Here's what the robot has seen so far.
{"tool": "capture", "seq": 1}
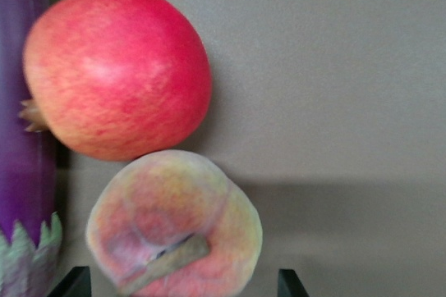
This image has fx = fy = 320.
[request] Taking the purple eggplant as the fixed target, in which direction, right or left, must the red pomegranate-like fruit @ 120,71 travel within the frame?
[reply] left
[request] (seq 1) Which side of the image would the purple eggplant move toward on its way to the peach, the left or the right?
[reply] right
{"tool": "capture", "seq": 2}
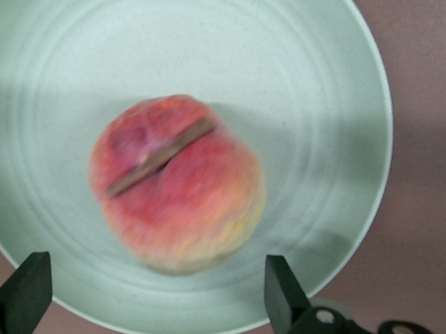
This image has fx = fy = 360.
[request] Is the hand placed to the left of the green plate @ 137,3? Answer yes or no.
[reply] no
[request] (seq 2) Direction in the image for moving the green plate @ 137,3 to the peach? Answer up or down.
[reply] down
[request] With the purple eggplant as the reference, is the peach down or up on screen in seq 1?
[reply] down
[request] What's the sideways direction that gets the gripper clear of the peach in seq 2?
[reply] left
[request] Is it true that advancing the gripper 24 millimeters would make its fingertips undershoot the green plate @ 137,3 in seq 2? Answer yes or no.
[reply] yes
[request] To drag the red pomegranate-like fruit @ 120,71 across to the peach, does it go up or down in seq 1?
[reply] down
